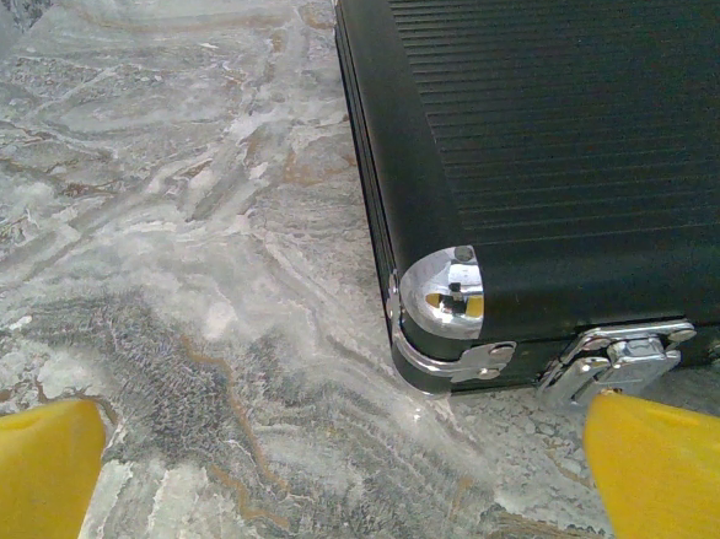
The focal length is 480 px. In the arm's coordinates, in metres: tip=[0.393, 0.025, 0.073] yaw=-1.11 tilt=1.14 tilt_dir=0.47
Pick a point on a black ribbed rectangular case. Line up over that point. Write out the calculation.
Black ribbed rectangular case: pixel (532, 93)
Where the gripper would land: (343, 494)
Offset right in the image ≈ 0.056 m
Offset up in the image ≈ 0.090 m
Image right, in the arm's axes = (cos(yaw), sin(yaw)) = (cos(-1.11), sin(-1.11)) = (0.445, -0.896)
Image up, in the arm's axes = (-sin(yaw), cos(yaw)) = (0.896, 0.445)
Move = offset right × image right + offset up × image up = 0.056 × (0.445, -0.896) + 0.090 × (0.896, 0.445) = (0.106, -0.010) m
New position = tip + move = (0.393, 0.025) + (0.106, -0.010) = (0.499, 0.015) m
Distance to move = √(0.106² + (-0.010)²) = 0.106 m
Lined up before the move (within 0.02 m)? 0.106 ≥ 0.02, so no
